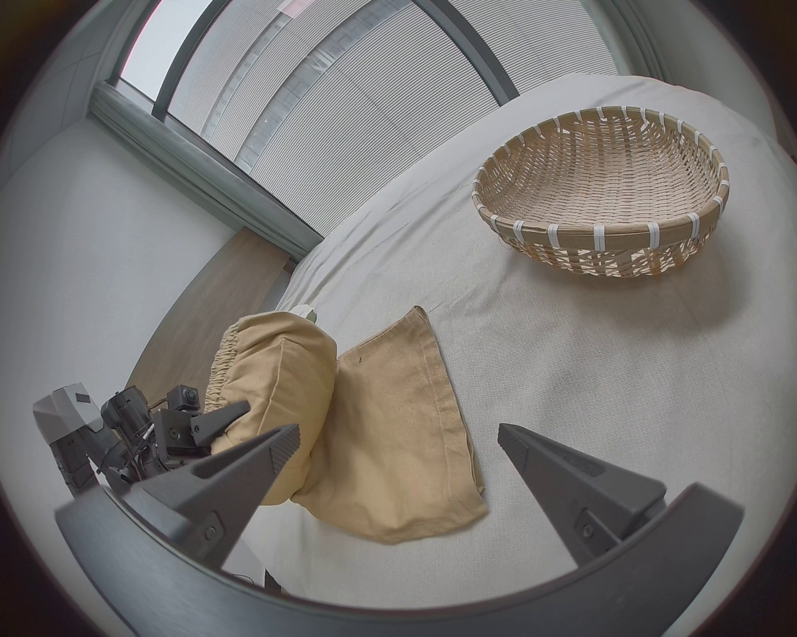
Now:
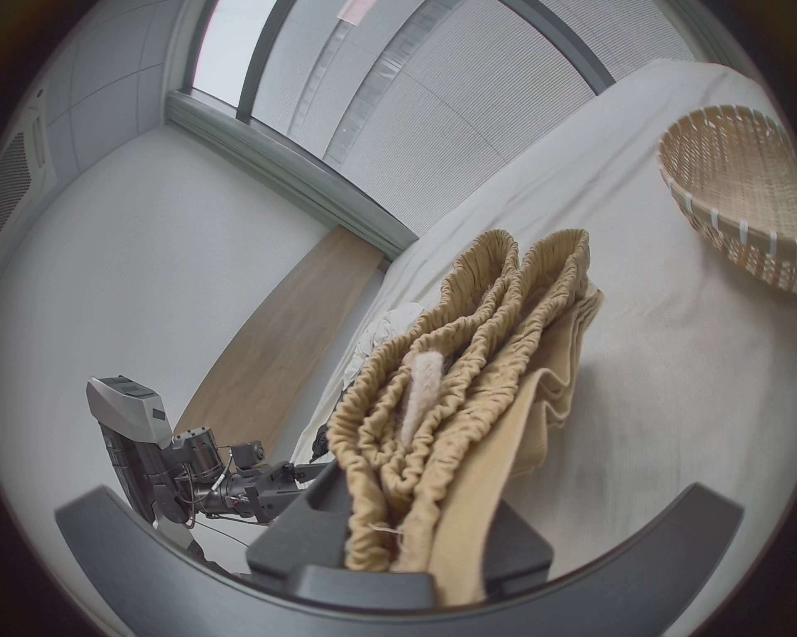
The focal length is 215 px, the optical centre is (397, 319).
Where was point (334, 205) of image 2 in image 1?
[240, 207]
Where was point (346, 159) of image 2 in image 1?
[254, 160]
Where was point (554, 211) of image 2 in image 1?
[416, 219]
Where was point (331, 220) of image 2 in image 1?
[236, 223]
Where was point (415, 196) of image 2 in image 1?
[320, 199]
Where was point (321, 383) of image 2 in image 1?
hidden
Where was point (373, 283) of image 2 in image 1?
[279, 284]
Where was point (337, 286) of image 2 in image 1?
[242, 291]
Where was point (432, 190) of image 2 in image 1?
[336, 193]
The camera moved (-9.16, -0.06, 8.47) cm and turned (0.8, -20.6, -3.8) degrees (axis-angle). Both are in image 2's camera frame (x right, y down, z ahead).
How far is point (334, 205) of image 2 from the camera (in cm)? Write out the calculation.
Same point in image 1: (240, 207)
Lens distortion: too large to triangulate
Depth by eye ≈ 124.7 cm
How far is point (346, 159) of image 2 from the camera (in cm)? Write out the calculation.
Same point in image 1: (254, 160)
Lens distortion: too large to triangulate
Depth by eye ≈ 115.1 cm
